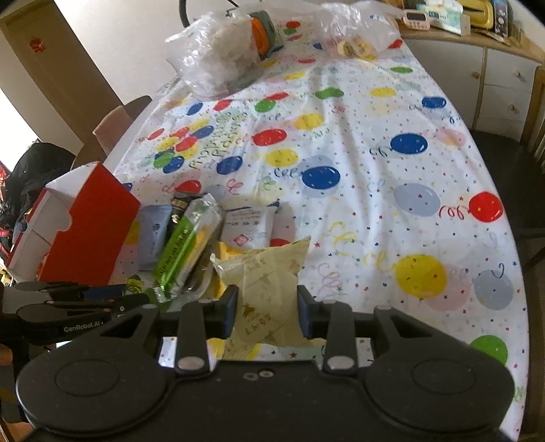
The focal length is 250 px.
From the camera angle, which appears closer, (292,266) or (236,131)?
(292,266)

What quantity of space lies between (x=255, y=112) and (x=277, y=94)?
61 millimetres

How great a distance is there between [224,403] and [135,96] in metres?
1.388

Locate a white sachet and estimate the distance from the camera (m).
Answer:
[250, 226], 0.258 m

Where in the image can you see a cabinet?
(477, 68)

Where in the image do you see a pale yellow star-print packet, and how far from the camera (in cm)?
[266, 289], 13.1 cm

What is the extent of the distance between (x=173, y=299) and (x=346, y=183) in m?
0.225

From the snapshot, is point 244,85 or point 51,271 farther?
point 244,85

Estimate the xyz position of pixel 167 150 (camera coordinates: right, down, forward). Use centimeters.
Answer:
(-19.5, -15.8, 44.7)

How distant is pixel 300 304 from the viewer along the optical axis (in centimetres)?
11.6

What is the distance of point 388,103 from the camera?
32.2cm

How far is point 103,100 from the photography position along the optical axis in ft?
6.005

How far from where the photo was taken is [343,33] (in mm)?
391

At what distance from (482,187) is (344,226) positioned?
0.172 meters

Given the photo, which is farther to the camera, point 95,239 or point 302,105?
point 302,105

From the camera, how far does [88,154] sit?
2.240ft

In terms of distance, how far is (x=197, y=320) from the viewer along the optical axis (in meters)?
0.080

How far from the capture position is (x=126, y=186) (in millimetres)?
429

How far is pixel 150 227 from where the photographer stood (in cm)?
29.0

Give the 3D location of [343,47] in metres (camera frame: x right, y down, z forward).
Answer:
(0.164, -0.400, 0.427)
